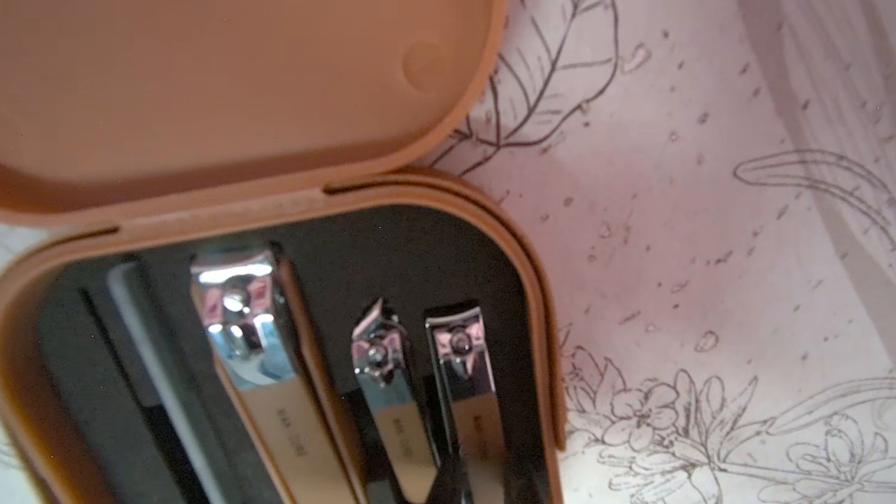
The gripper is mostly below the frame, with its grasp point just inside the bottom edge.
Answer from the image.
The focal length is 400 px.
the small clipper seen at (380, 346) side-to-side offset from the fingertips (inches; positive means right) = -0.9
